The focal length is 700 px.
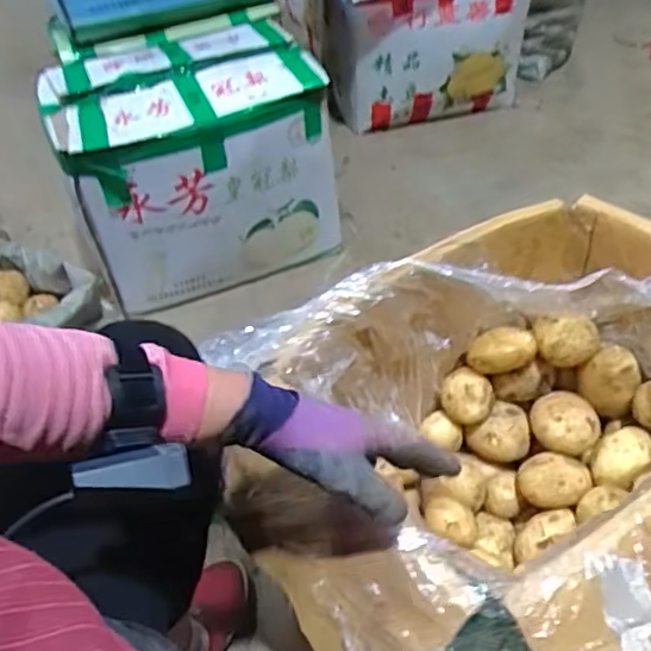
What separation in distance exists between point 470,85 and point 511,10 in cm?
19.5

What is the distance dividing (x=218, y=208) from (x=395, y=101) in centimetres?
69.5

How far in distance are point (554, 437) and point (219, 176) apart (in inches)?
26.59

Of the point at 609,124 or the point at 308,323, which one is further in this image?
the point at 609,124

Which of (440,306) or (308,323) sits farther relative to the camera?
(440,306)

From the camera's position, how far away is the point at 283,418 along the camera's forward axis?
1.612ft

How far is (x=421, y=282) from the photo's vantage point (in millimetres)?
807

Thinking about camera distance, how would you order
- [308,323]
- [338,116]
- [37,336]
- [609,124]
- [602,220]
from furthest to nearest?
[338,116]
[609,124]
[602,220]
[308,323]
[37,336]

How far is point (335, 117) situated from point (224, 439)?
5.064ft

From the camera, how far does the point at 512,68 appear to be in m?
1.767

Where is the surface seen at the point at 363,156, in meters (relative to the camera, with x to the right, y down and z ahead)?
(0.093, -0.412, 1.691)

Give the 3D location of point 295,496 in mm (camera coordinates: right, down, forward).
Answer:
(-25, 146, 596)

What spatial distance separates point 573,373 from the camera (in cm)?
93.8

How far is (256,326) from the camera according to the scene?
728 millimetres

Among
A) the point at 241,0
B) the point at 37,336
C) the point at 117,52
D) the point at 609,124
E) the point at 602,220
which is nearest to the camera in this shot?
the point at 37,336

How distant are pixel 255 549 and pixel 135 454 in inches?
10.04

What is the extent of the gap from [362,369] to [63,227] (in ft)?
3.166

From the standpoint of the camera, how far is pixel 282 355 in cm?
71.0

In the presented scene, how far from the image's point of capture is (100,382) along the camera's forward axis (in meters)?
0.437

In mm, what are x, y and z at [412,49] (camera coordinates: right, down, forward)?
(205, -652, 1632)

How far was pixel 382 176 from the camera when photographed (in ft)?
5.497

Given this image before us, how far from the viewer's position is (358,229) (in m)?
1.579

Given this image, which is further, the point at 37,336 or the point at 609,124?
the point at 609,124
